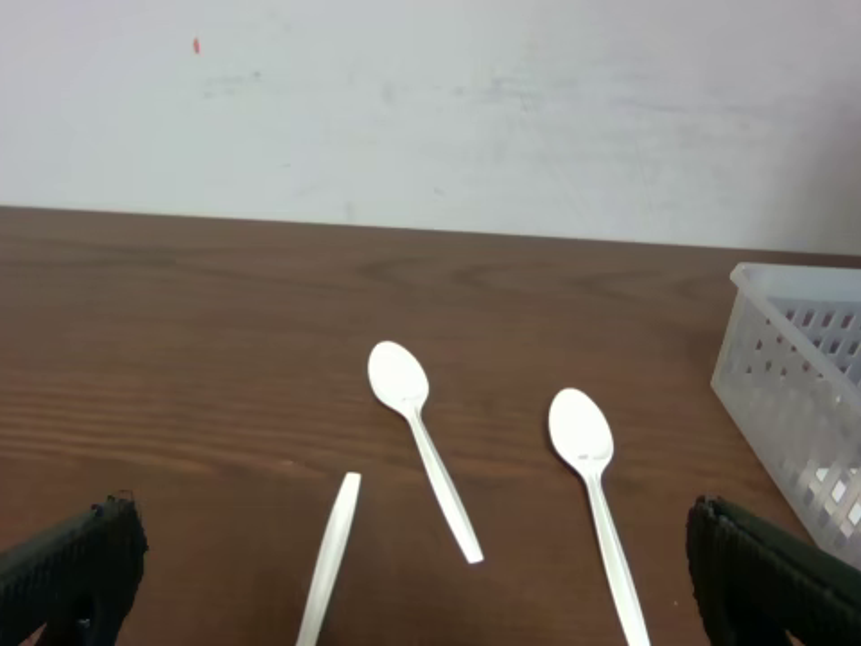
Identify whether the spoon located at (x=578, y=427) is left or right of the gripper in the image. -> right
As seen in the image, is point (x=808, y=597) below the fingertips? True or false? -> true
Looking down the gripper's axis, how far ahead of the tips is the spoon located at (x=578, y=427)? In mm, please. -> ~220 mm
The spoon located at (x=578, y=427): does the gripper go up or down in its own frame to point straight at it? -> down
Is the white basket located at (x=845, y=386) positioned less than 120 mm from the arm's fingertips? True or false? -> false
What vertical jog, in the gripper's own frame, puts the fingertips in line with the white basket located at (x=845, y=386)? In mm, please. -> down 73 mm
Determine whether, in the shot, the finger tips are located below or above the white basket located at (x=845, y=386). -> below
